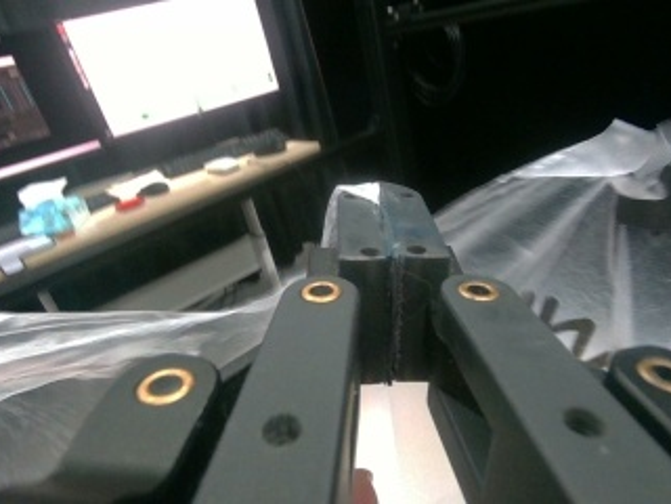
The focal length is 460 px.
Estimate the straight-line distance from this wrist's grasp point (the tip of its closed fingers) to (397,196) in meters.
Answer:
0.02

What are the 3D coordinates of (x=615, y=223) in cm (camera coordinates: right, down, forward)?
(10.8, -1.1, 17.2)

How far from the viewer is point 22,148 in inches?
52.22

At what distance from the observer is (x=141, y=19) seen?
139.9cm

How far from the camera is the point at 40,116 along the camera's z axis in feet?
4.39

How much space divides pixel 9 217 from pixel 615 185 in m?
1.66

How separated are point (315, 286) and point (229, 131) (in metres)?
1.71

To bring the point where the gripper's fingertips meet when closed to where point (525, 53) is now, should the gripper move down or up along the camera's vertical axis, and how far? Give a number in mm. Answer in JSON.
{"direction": "up", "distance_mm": 359}

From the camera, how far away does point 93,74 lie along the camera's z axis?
137.2cm

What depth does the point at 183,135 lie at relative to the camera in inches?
63.11

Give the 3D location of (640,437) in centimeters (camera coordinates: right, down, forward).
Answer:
(3.4, 2.0, 4.9)

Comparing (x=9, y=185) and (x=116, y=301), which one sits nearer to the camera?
(x=9, y=185)

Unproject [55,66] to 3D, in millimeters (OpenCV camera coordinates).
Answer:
(-808, -536, 1333)

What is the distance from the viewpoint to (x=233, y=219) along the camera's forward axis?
1.78 m

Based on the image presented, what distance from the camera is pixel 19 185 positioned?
4.428ft

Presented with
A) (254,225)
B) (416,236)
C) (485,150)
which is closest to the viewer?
(416,236)

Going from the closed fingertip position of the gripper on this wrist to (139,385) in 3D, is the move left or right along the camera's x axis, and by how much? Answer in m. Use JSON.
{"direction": "left", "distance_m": 0.034}

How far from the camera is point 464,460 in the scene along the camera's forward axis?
7.4 cm

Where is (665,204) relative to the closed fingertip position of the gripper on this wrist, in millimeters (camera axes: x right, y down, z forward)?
(111, -13, 52)

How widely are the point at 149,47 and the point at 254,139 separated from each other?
43.1 cm

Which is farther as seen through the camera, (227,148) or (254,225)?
(254,225)

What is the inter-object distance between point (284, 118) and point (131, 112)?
50.8 cm

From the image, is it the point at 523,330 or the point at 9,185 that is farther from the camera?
the point at 9,185

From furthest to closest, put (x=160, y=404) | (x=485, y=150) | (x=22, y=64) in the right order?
(x=22, y=64), (x=485, y=150), (x=160, y=404)

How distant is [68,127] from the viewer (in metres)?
1.38

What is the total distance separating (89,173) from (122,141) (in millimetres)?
144

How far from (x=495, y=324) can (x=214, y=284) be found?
1.75 m
